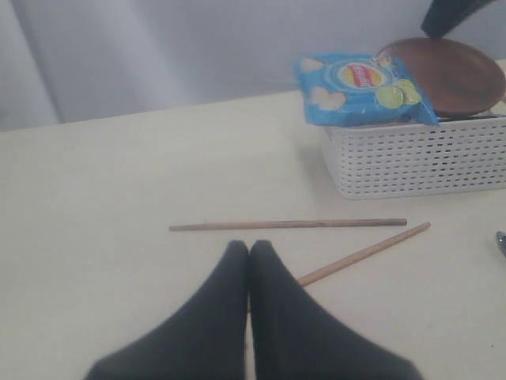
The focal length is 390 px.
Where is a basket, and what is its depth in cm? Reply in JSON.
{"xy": [411, 158], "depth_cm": 39.8}
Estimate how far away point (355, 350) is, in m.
0.061
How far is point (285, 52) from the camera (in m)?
0.667
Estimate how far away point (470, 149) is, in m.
0.395
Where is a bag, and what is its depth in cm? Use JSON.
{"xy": [360, 88], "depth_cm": 39.0}
